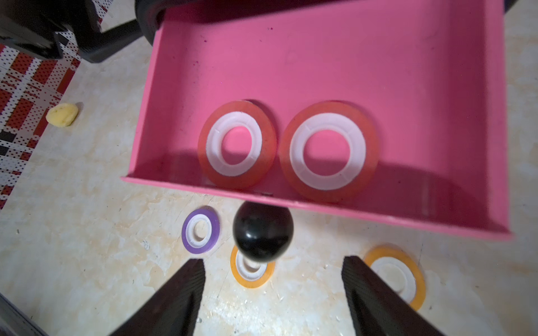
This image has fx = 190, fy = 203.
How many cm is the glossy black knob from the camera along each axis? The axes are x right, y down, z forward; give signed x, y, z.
(-0.4, 2.6, 8.9)
